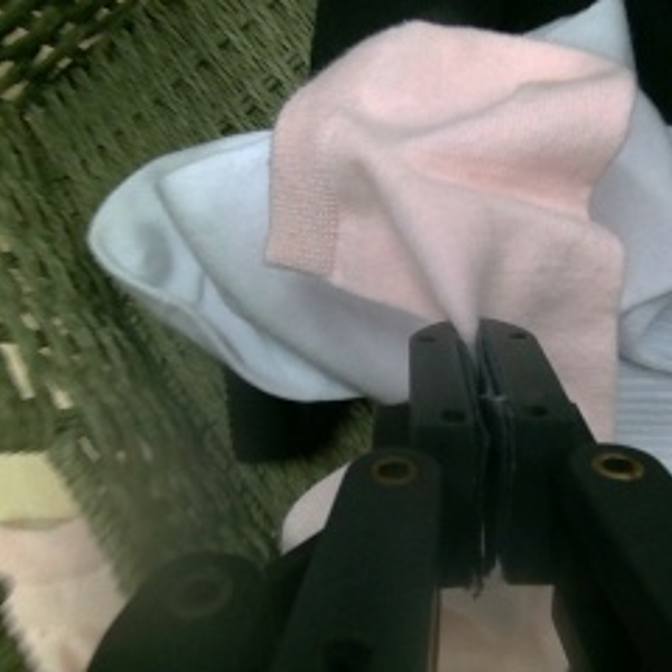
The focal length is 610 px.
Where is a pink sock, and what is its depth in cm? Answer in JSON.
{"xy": [452, 180], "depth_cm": 11.9}
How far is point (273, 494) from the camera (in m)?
0.194
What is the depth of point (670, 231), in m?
0.152
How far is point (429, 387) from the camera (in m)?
0.088
